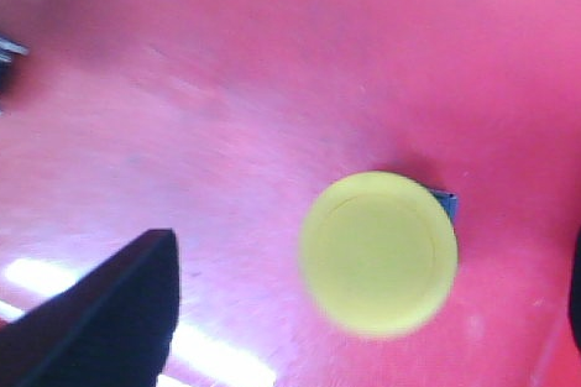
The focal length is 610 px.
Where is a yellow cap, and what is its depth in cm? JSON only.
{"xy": [380, 252], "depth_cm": 15.1}
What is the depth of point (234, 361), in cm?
23.1
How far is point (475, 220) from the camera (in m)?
0.224
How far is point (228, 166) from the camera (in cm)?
23.5
